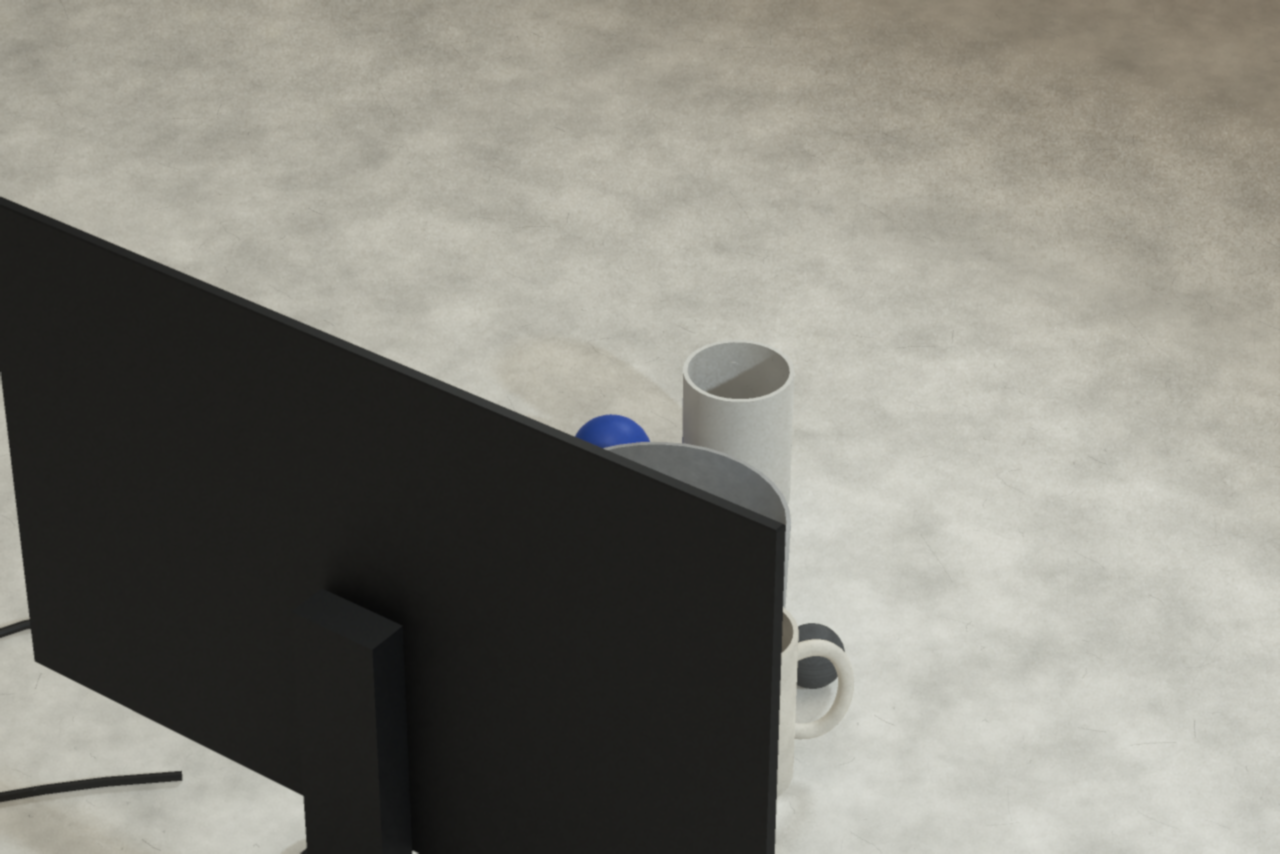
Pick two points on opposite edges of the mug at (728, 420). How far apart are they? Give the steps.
True size ≈ 7.3 cm
Opposite edges: (682, 419), (792, 422)
Apparent size = √((792 − 682)² + (422 − 419)²) = 110 px
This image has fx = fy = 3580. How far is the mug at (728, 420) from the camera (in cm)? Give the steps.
Depth = focal length × true size ÷ apparent size = 3580 × 7.3 ÷ 110 = 237.6 cm
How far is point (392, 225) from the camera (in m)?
2.74
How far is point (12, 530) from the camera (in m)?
2.41
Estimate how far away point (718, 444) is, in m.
2.38
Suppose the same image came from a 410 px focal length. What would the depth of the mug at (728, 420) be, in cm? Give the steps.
Depth = focal length × true size ÷ apparent size = 410 × 7.3 ÷ 110 = 27.2 cm
